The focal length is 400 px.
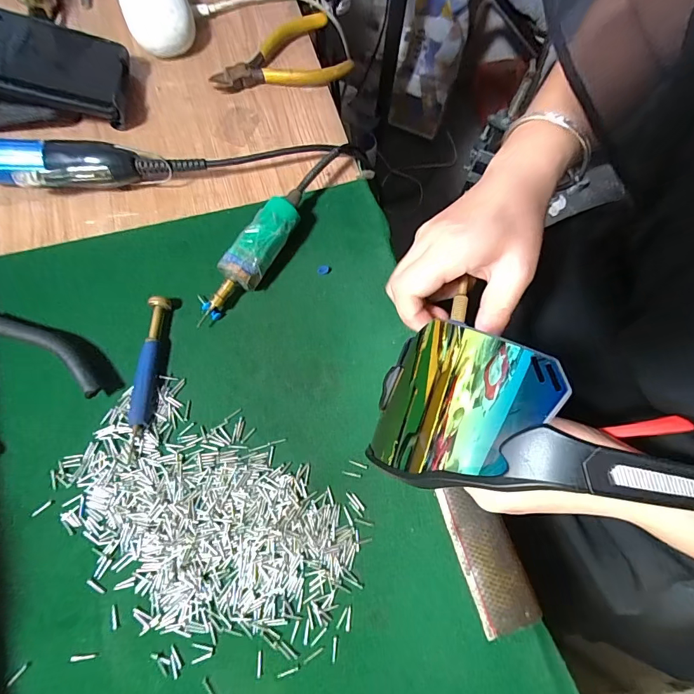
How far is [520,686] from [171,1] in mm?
550

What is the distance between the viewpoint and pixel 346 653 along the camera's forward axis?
219mm

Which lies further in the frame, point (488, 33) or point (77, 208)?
point (488, 33)

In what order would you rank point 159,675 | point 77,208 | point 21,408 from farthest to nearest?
point 77,208 → point 21,408 → point 159,675

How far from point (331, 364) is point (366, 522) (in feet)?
0.33

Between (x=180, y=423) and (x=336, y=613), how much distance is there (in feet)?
0.48

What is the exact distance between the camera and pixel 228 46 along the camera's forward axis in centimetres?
36.8

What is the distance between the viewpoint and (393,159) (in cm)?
124.1

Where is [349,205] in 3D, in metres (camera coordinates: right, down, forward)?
(0.002, -0.111, 0.311)

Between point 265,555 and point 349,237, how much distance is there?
0.22 metres

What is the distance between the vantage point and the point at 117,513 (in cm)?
23.6

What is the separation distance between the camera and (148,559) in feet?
0.75

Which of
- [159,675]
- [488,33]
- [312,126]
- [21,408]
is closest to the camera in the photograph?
[159,675]

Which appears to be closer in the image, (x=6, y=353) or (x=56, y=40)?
(x=6, y=353)

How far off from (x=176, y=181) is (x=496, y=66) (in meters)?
1.56

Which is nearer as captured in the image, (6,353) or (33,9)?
(6,353)

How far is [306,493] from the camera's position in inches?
9.58

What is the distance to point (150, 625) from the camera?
219mm

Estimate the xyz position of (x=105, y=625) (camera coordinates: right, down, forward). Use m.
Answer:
(-0.135, 0.155, 0.220)

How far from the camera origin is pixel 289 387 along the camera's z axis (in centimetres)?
26.6

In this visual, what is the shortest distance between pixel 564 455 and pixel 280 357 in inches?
7.85

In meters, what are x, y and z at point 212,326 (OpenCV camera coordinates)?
(-0.094, -0.015, 0.278)

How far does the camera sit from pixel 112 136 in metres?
0.34
